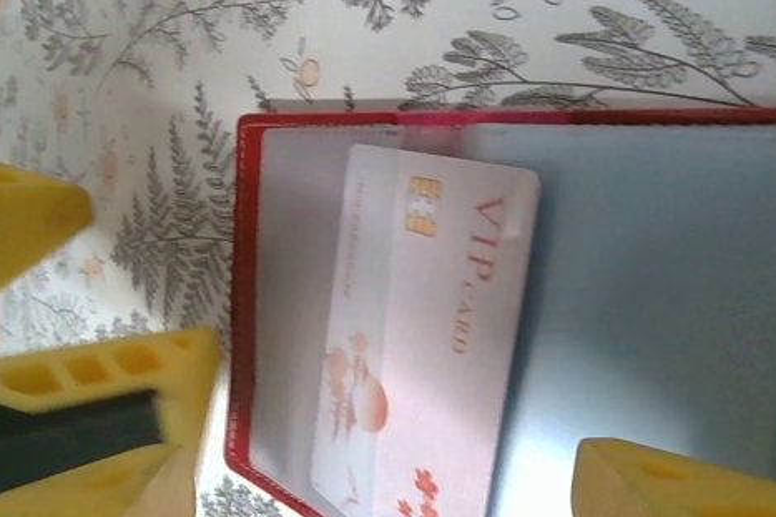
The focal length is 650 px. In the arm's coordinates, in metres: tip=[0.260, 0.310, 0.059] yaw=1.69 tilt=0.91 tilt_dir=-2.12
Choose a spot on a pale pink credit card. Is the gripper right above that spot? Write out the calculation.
Pale pink credit card: pixel (419, 359)
Where the gripper would land: (530, 422)
Error right in the image ≈ -0.023 m
Error up in the image ≈ 0.011 m
Image right, in the arm's axes = (cos(yaw), sin(yaw)) = (cos(1.69), sin(1.69)) = (-0.119, 0.993)
Image up, in the arm's axes = (-sin(yaw), cos(yaw)) = (-0.993, -0.119)
Move = error right * image right + error up * image up = -0.023 * (-0.119, 0.993) + 0.011 * (-0.993, -0.119) = (-0.008, -0.024) m
New position = tip + move = (0.260, 0.310) + (-0.008, -0.024) = (0.252, 0.286) m
Length of the move = sqrt((-0.008)^2 + (-0.024)^2) = 0.025 m
Lined up (within 0.02 m)? 0.025 >= 0.02, so no
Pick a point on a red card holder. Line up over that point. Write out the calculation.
Red card holder: pixel (703, 256)
Where the gripper would land: (530, 422)
Error right in the image ≈ 0.032 m
Error up in the image ≈ 0.030 m
Image right, in the arm's axes = (cos(yaw), sin(yaw)) = (cos(1.69), sin(1.69)) = (-0.119, 0.993)
Image up, in the arm's axes = (-sin(yaw), cos(yaw)) = (-0.993, -0.119)
Move = error right * image right + error up * image up = 0.032 * (-0.119, 0.993) + 0.030 * (-0.993, -0.119) = (-0.034, 0.028) m
New position = tip + move = (0.260, 0.310) + (-0.034, 0.028) = (0.226, 0.338) m
Length of the move = sqrt((-0.034)^2 + 0.028^2) = 0.044 m
Lined up before moving (within 0.02 m)? 0.044 >= 0.02, so no
